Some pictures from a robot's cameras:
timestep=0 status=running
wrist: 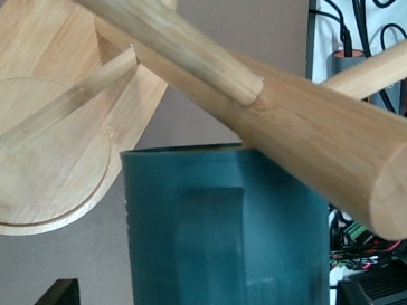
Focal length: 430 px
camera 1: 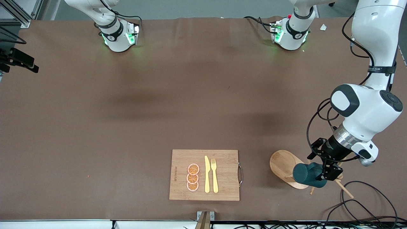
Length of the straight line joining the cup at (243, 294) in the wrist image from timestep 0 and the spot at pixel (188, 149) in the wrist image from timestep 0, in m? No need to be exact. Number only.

0.05

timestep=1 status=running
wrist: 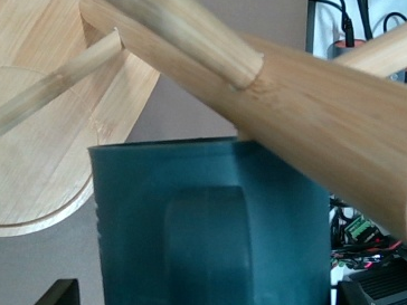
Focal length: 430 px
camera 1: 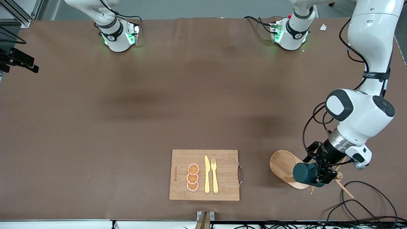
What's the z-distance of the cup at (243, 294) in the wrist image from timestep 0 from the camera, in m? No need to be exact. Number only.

0.13

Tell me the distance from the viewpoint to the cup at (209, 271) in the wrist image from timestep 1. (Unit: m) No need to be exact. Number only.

0.10

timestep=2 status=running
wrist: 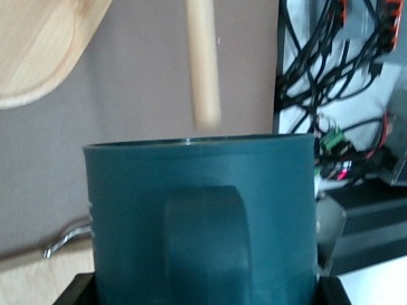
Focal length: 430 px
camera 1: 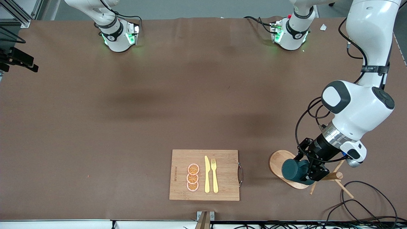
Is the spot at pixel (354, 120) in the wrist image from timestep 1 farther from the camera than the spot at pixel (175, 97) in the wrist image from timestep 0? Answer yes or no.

No

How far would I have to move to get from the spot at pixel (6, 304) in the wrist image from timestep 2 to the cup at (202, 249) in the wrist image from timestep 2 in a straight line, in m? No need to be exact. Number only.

0.40

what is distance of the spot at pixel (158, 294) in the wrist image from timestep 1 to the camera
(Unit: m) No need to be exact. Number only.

0.11

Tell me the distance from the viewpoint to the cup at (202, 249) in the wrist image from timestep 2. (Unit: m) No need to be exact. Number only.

0.10

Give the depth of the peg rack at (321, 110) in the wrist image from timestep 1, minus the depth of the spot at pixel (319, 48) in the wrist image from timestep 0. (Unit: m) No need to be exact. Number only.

-0.34

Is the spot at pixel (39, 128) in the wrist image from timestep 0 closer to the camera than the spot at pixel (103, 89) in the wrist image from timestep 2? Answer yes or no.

Yes

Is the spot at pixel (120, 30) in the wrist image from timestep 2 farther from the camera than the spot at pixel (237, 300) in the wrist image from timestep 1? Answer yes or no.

Yes

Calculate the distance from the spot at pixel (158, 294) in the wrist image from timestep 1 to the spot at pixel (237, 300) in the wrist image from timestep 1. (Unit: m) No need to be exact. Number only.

0.02

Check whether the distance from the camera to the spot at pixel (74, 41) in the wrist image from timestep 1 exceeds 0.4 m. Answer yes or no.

No

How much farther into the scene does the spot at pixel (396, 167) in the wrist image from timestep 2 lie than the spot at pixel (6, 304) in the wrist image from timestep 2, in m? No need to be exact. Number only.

0.12

